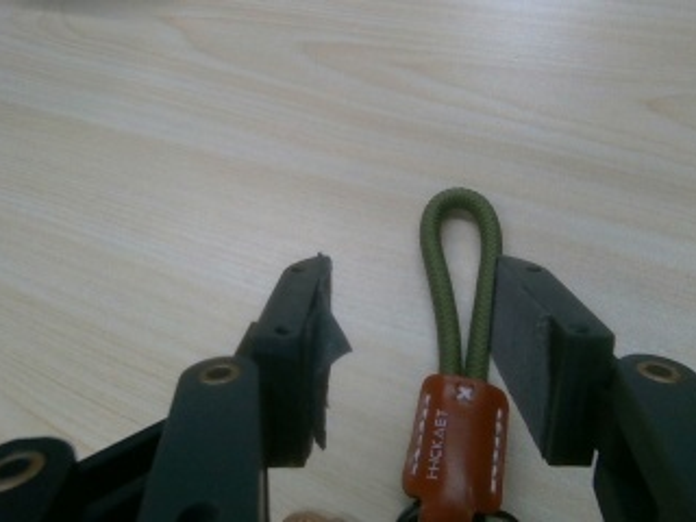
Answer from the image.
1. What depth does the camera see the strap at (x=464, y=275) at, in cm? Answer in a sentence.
The distance between the lens and the strap at (x=464, y=275) is 16.1 cm.
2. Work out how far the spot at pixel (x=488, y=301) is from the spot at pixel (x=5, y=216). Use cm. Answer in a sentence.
The Euclidean distance from the spot at pixel (x=488, y=301) to the spot at pixel (x=5, y=216) measures 20.8 cm.
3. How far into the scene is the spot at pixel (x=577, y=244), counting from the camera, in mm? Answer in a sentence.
The estimated depth of the spot at pixel (x=577, y=244) from the camera is 157 mm.
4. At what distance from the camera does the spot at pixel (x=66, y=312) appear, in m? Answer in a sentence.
The spot at pixel (x=66, y=312) lies at roughly 0.187 m from the camera.
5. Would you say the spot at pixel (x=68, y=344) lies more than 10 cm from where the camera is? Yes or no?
yes
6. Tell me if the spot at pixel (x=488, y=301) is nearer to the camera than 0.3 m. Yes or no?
yes
